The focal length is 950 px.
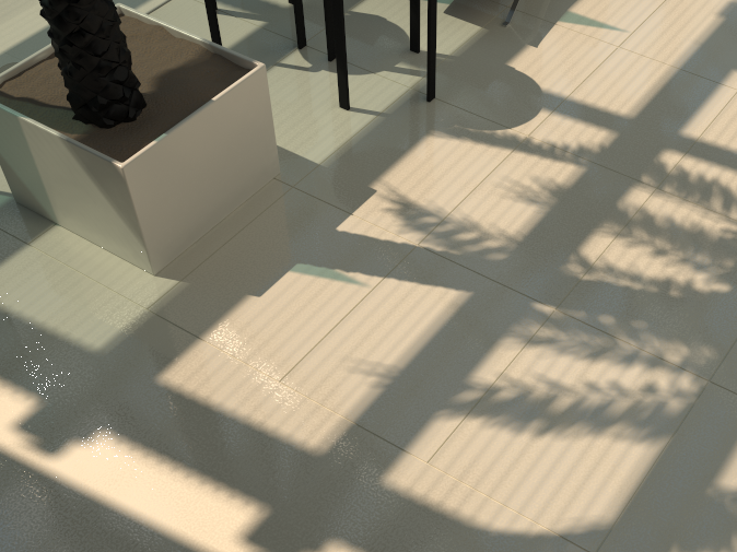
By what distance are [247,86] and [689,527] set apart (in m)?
3.00

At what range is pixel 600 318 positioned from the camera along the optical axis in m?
4.65

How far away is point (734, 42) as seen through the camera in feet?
21.0

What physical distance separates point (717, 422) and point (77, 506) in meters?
2.81

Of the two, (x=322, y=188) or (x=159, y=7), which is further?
(x=159, y=7)

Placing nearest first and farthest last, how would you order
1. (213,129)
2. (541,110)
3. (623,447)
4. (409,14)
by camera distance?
(623,447)
(213,129)
(541,110)
(409,14)

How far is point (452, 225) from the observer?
518 centimetres

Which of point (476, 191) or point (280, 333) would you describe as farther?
point (476, 191)

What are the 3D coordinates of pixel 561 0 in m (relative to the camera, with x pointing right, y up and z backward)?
(1.30, 1.80, -6.81)

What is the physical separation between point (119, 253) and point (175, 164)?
22.9 inches

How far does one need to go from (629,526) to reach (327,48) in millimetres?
3689

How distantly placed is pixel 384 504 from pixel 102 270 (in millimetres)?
2016

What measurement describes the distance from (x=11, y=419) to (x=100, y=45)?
1.68 m

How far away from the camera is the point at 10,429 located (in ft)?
14.0

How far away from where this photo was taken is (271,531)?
12.5 feet

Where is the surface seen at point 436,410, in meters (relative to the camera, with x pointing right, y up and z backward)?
(0.30, -0.60, -4.26)

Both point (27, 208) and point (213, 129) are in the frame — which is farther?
point (27, 208)

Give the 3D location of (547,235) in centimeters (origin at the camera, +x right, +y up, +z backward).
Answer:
(94, 21, -511)

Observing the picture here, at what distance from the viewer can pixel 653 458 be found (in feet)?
13.2

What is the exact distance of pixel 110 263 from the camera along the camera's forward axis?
504 centimetres

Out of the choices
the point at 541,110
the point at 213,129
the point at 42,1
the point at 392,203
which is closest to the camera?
the point at 42,1

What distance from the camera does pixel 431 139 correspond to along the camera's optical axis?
5.73 metres

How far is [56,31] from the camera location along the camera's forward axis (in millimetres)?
4531
